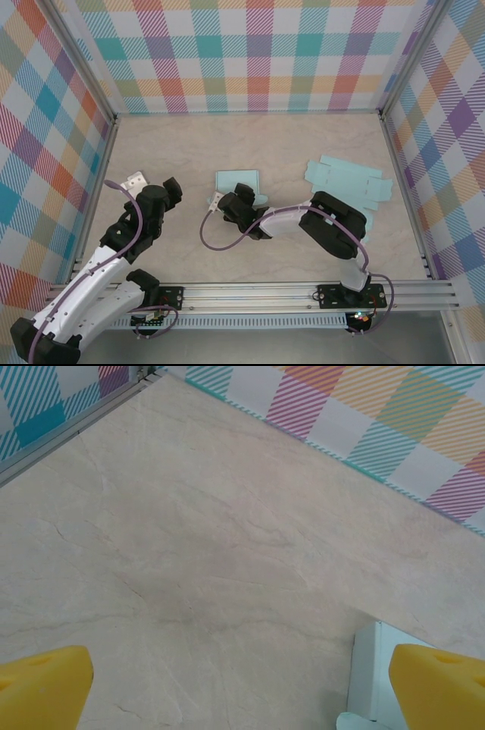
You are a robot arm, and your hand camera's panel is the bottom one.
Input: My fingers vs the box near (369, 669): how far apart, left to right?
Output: Right: 13 cm.
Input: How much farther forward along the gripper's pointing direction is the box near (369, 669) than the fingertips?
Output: Roughly 14 cm.
